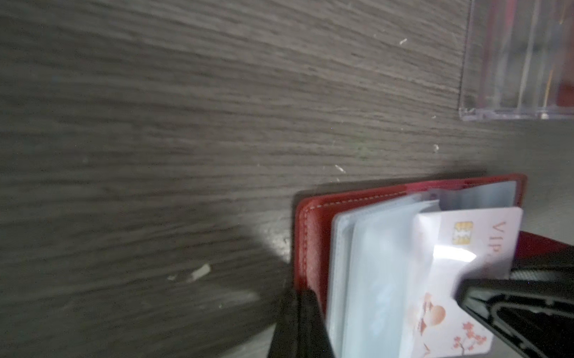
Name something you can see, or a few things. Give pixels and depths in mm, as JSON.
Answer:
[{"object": "pale card", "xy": [434, 316], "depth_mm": 121}, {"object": "card holder", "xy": [311, 247], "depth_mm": 94}]

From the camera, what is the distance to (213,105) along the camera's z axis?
2.78 inches

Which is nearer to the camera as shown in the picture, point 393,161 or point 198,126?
point 198,126

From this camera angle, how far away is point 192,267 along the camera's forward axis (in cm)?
7.8

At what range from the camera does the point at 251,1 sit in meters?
0.07

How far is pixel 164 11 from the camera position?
0.200 ft

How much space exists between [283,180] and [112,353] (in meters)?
0.07

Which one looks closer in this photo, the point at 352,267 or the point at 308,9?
the point at 308,9

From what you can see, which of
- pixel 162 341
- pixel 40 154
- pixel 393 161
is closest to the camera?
pixel 40 154

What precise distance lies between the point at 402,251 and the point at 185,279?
0.291ft

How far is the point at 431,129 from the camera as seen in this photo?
4.47 inches

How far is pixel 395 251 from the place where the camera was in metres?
0.10

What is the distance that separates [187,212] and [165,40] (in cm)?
4.5

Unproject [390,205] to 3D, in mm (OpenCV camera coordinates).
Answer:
(45, 11, 101)

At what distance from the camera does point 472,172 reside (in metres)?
0.14

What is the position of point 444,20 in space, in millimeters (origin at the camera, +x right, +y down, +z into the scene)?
(72, -67, 103)

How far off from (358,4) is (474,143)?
0.10 m

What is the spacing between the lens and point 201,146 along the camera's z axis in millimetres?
72
